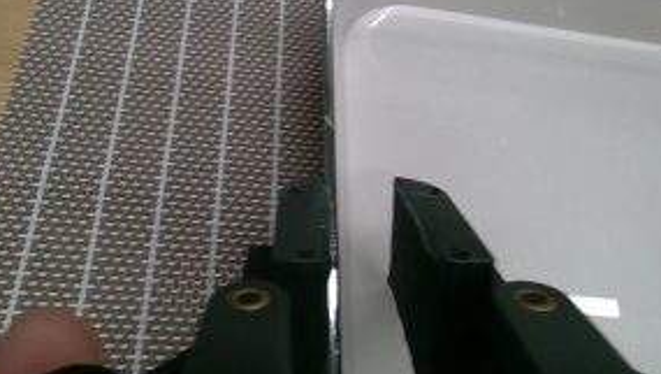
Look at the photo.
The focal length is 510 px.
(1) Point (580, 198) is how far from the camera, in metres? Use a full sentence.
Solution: The camera sees point (580, 198) at a depth of 0.136 metres.
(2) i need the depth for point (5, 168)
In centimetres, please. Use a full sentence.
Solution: Measured from the camera, point (5, 168) is 10.7 centimetres away.
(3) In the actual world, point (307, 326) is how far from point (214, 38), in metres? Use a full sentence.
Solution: Point (307, 326) and point (214, 38) are 0.088 metres apart.
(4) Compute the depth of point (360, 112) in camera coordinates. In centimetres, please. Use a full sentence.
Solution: Along the camera's viewing axis, point (360, 112) is 13.1 centimetres out.
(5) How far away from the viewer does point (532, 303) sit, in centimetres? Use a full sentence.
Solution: The camera sees point (532, 303) at a depth of 6.8 centimetres.
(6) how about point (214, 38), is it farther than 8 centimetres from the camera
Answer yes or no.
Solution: yes
